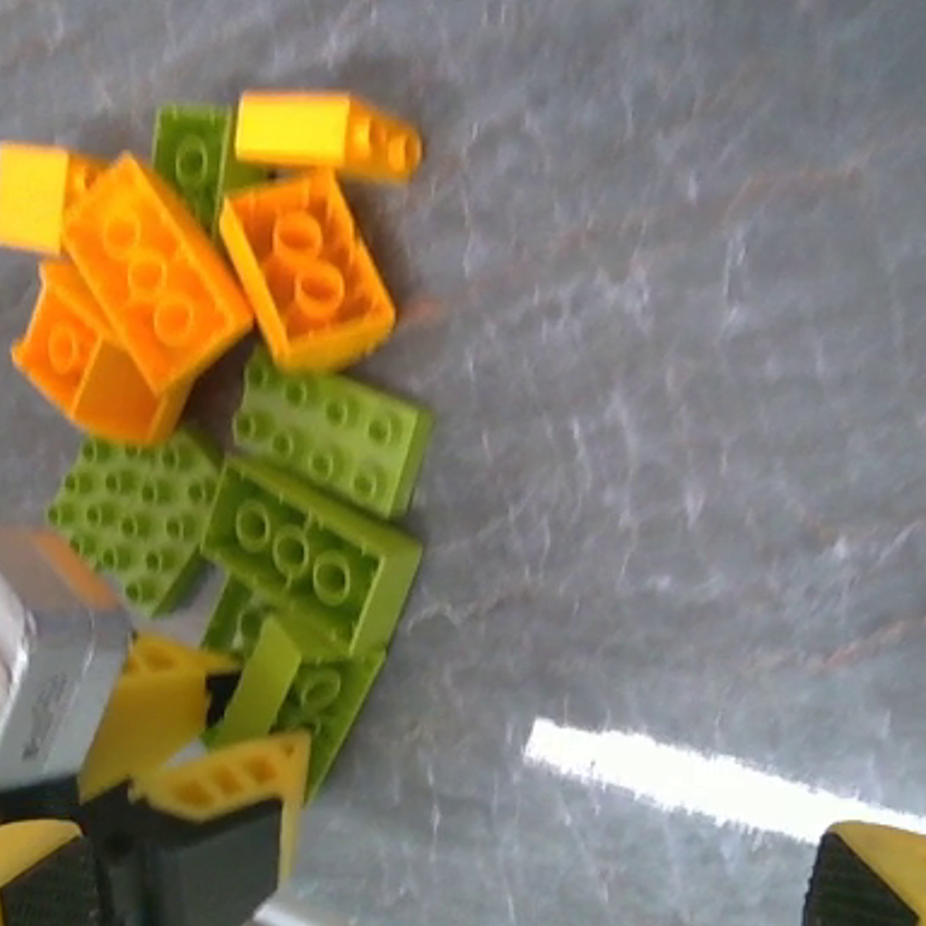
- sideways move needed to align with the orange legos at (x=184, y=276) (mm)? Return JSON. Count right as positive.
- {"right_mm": -73}
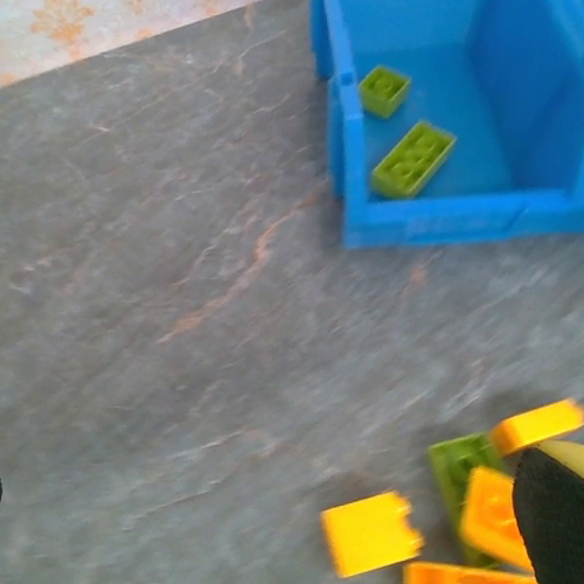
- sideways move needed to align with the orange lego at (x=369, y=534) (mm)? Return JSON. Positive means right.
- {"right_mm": 58}
